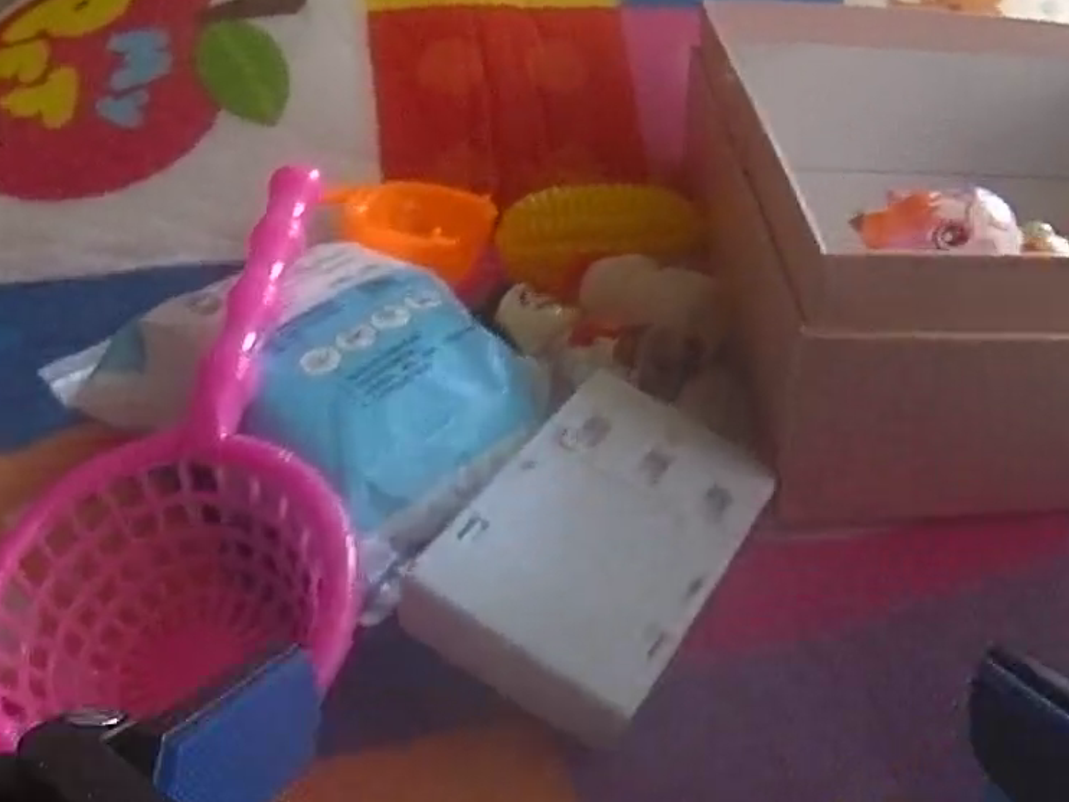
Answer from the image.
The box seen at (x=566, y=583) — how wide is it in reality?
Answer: To fit around the box seen at (x=566, y=583), the fingers should spread 5 cm.
